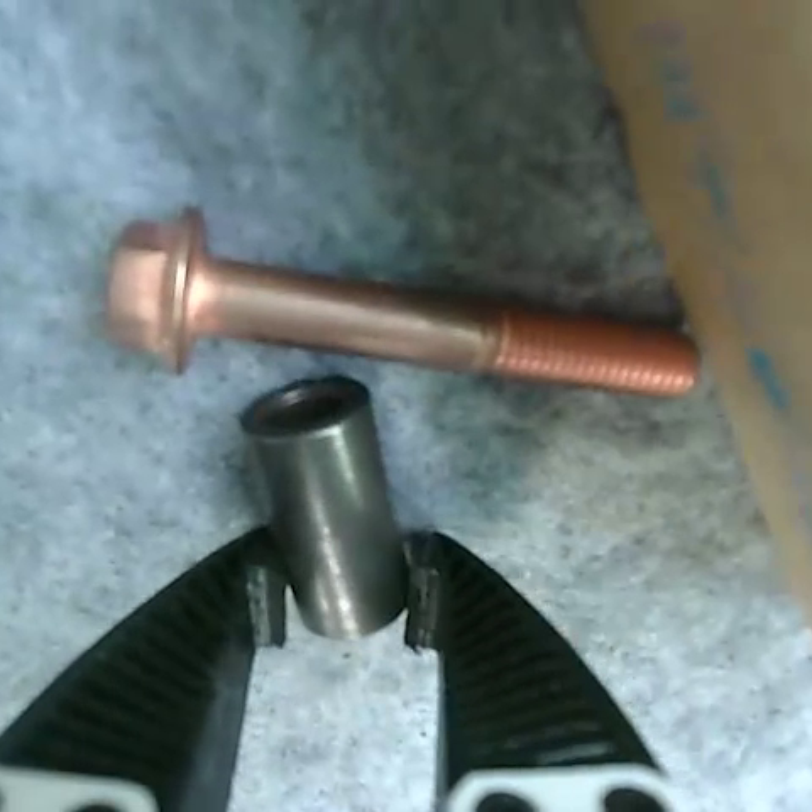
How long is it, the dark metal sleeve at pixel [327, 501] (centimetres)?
3.8 centimetres end to end.
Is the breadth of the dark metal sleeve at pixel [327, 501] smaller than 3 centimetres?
Yep.
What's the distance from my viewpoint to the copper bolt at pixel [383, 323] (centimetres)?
Roughly 9.4 centimetres.
